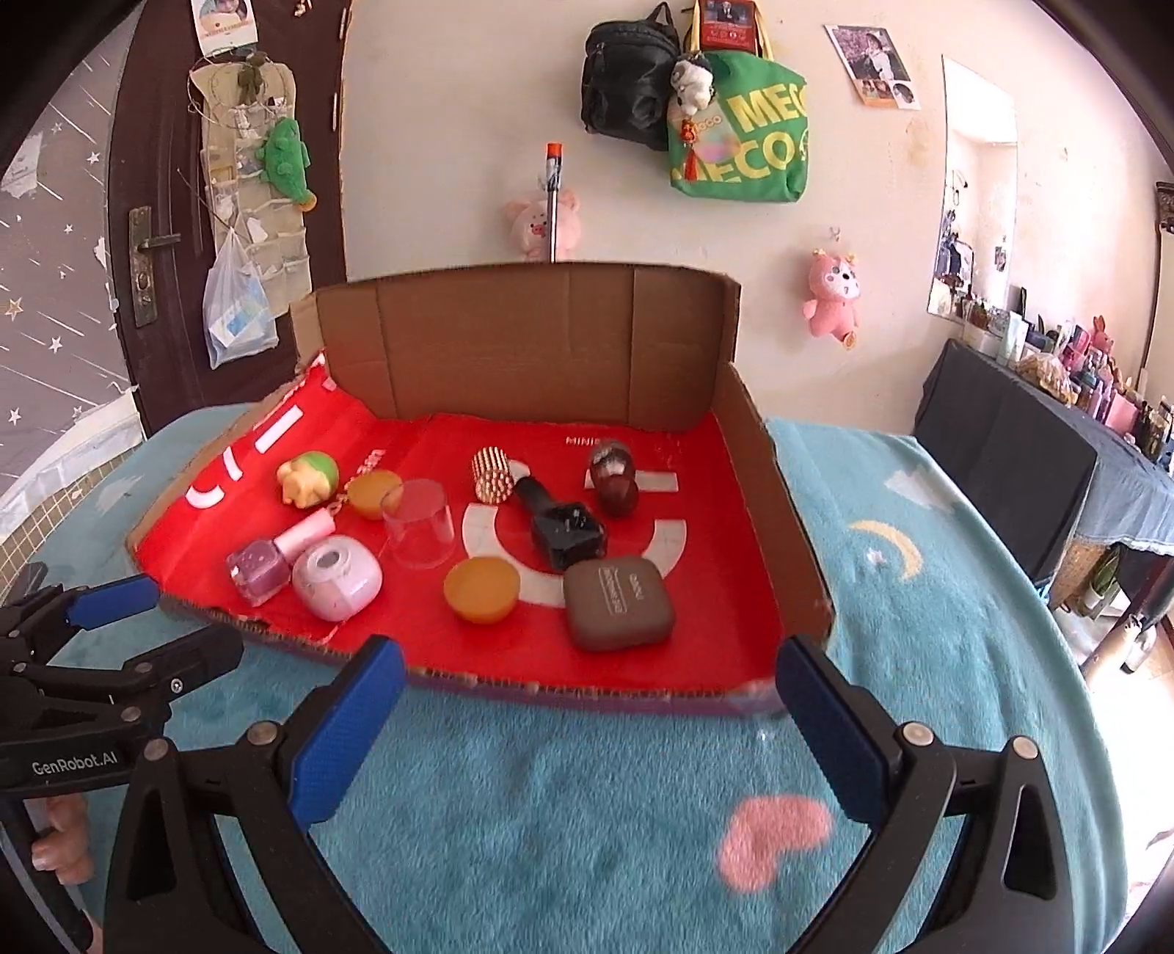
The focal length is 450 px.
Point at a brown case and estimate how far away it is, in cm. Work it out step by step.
Pixel: (618, 603)
Opposite edges: (566, 611), (669, 595)
Size in the image = √((669 − 566)² + (611 − 595)²) = 104 px
True size ≈ 4.8 cm
Depth = focal length × true size ÷ size in the image = 450 × 4.8 ÷ 104 = 20.8 cm
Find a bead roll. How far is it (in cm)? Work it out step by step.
Pixel: (491, 475)
Opposite edges: (489, 446), (496, 505)
Size in the image = √((496 − 489)² + (505 − 446)²) = 59 px
True size ≈ 4.0 cm
Depth = focal length × true size ÷ size in the image = 450 × 4.0 ÷ 59 = 30.5 cm
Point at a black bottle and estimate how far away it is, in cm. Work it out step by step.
Pixel: (565, 532)
Opposite edges: (532, 529), (585, 506)
Size in the image = √((585 − 532)² + (529 − 506)²) = 58 px
True size ≈ 3.3 cm
Depth = focal length × true size ÷ size in the image = 450 × 3.3 ÷ 58 = 25.6 cm
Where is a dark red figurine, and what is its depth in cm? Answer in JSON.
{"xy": [613, 477], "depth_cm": 27.7}
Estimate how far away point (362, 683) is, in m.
0.085
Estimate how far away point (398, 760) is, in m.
0.154
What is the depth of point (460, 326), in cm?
33.3
